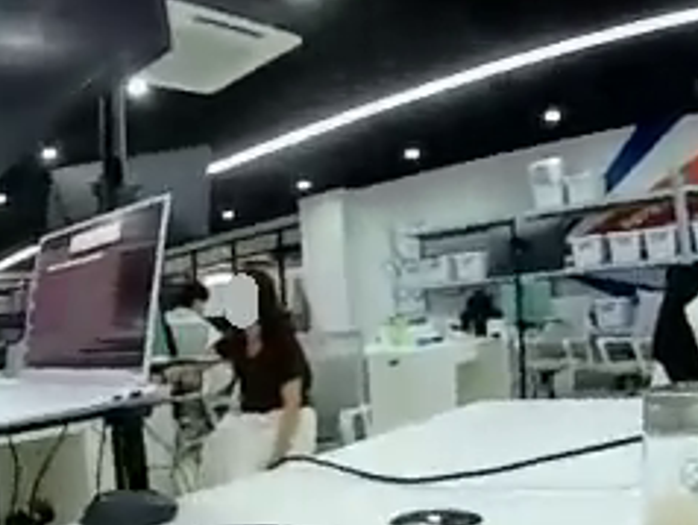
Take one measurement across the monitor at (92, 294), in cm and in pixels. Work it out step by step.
Actual span ≈ 21.7 cm
Edges: (84, 368), (102, 216)
Apparent span = √((102 − 84)² + (368 − 216)²) = 153 px
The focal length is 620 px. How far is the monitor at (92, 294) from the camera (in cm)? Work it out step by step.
Depth = focal length × actual span / apparent span = 620 × 21.7 / 153 = 87.9 cm
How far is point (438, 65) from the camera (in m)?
4.20
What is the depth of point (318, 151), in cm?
542.1
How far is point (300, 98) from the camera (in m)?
4.62
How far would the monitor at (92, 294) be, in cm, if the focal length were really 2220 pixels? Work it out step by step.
Depth = focal length × actual span / apparent span = 2220 × 21.7 / 153 = 314.9 cm
